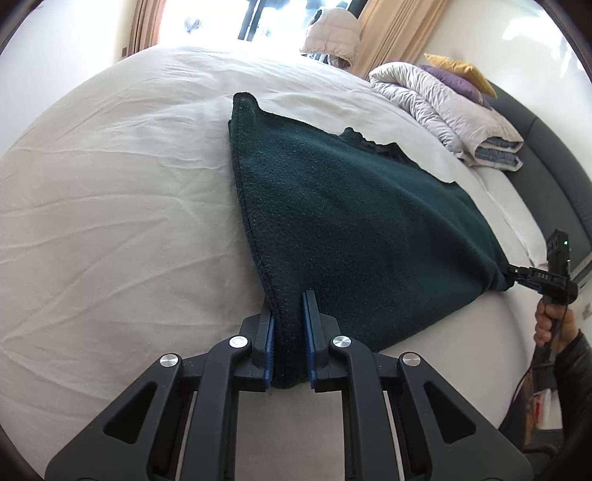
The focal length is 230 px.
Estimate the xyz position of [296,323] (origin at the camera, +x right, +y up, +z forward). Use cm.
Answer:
(0.3, -4.3, 10.9)

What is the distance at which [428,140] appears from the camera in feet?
2.384

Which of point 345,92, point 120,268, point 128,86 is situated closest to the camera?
point 120,268

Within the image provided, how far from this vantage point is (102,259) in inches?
4.44

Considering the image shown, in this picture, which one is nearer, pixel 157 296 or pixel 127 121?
pixel 157 296

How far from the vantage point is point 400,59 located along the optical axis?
5.735 ft

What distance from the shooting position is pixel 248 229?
143mm

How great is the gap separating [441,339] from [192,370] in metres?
0.218

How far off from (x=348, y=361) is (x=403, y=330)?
11.1 cm

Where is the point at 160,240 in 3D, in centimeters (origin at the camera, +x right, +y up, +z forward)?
(-8.8, -0.2, 13.8)

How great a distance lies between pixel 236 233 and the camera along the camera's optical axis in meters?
0.164

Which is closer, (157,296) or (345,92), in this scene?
(157,296)

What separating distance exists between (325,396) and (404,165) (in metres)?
0.380

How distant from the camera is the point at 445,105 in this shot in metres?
0.822

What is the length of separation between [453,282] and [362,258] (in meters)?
0.134

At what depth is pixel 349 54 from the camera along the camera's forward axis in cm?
161.4

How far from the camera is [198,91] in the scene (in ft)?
1.001

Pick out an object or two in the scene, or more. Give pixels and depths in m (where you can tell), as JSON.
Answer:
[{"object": "white bed", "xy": [111, 207], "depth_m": 0.134}, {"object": "grey headboard", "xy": [555, 158]}, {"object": "rolled quilt", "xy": [444, 107], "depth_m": 0.833}, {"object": "dark green fleece garment", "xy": [344, 221], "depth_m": 0.175}]
